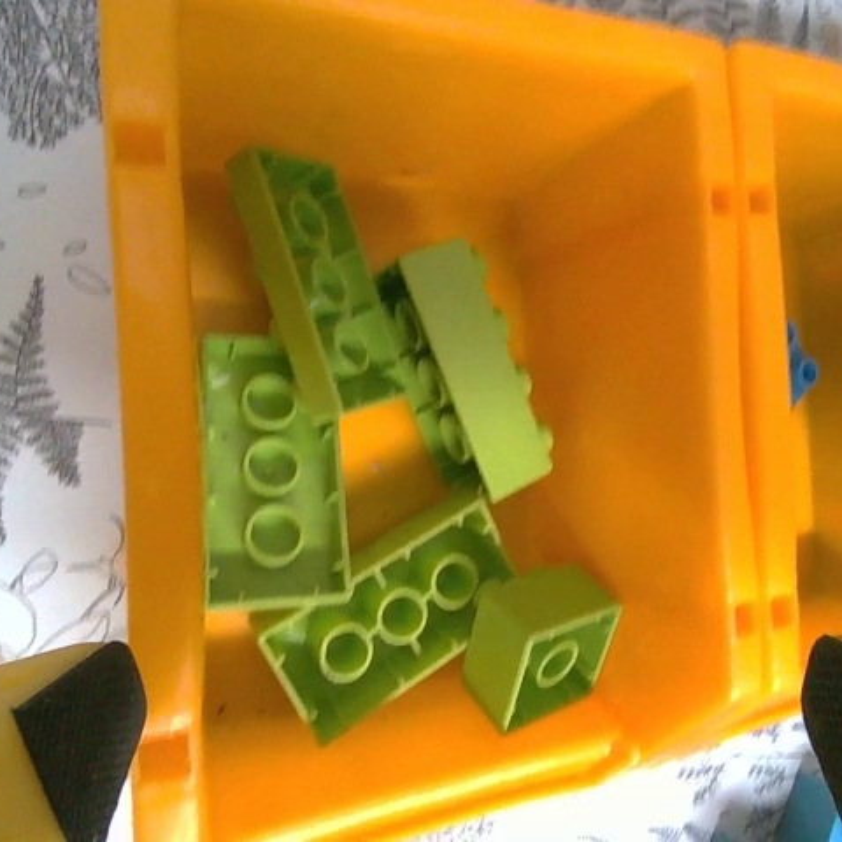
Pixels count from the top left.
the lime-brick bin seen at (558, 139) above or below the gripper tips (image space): above
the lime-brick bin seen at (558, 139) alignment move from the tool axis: right by 2.3cm and up by 6.1cm
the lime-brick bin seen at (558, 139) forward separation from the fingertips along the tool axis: 11.1cm
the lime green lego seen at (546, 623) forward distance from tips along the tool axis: 5.5cm
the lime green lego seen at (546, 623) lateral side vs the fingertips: right
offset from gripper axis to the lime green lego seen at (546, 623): right by 1.9cm and down by 4.1cm
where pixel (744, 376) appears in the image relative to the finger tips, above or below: above
